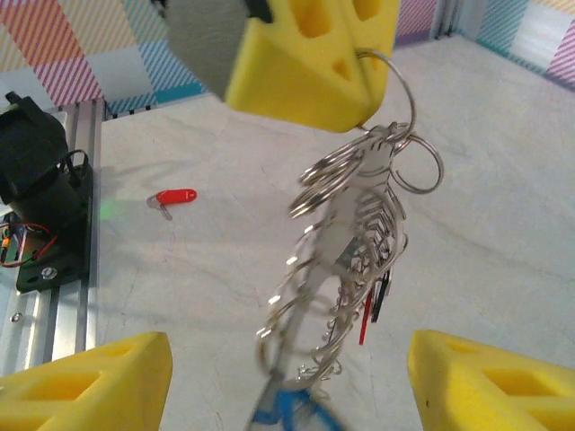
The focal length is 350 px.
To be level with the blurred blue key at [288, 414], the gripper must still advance 10.5 centimeters.
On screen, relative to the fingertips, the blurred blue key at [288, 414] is lower.
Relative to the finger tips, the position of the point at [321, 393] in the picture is lower.
